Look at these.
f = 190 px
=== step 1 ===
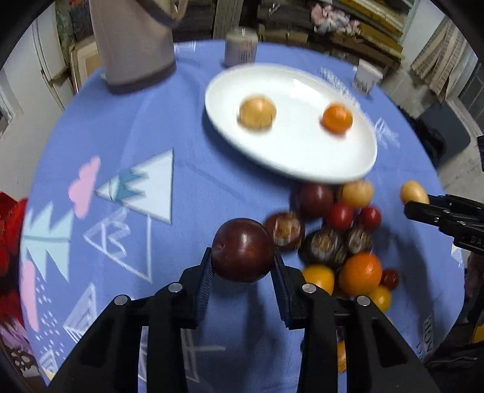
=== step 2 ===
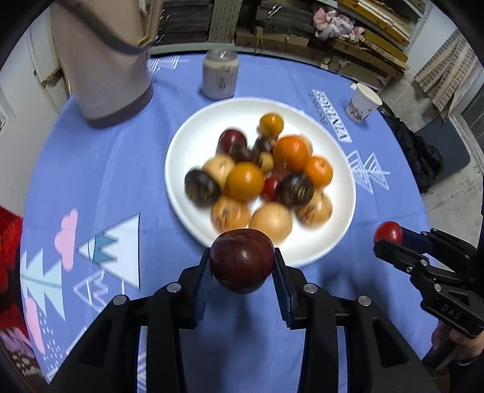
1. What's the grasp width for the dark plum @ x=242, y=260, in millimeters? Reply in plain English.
Edge to edge, the dark plum @ x=242, y=260 spans 36 mm.
